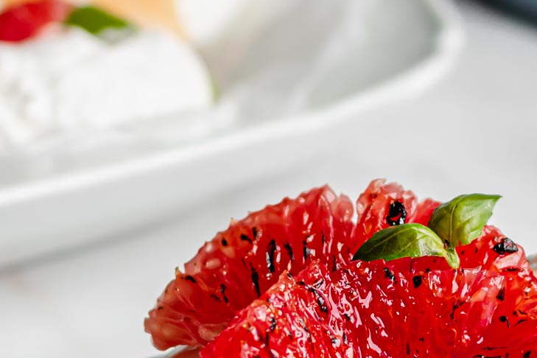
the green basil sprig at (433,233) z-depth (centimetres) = 46
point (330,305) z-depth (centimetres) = 46
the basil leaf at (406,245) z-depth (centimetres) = 45
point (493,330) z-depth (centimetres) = 46
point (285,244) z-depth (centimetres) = 47
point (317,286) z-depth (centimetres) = 46
